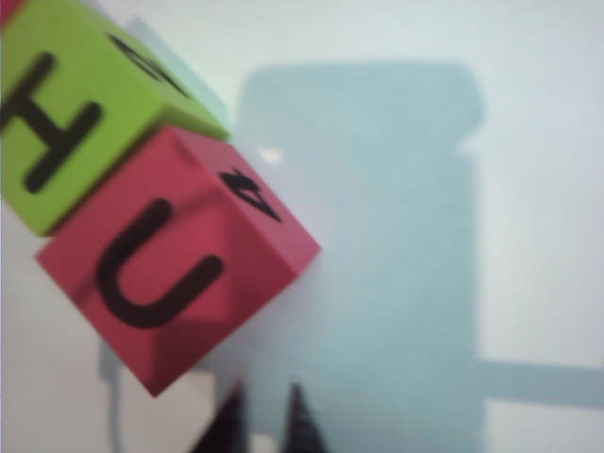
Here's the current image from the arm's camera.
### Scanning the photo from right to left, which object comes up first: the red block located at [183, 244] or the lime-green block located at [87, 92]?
The red block.

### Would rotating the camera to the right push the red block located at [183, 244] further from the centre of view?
Yes.

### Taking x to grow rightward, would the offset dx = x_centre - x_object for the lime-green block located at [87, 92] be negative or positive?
Positive.

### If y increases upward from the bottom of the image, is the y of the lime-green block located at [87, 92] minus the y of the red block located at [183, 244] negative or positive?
Positive.

